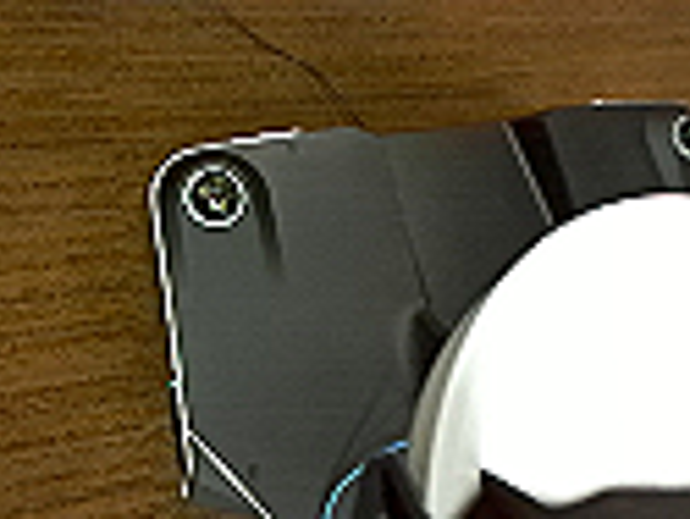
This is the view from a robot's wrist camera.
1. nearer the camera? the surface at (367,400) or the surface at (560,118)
surface at (367,400)
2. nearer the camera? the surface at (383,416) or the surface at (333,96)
surface at (383,416)
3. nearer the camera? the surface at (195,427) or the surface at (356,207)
surface at (195,427)
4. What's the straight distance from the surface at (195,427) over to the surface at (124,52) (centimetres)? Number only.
45.8
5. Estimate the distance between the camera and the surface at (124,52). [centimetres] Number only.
59.7
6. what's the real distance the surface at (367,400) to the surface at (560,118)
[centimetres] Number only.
38.0
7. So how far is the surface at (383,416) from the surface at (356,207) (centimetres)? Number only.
19.2
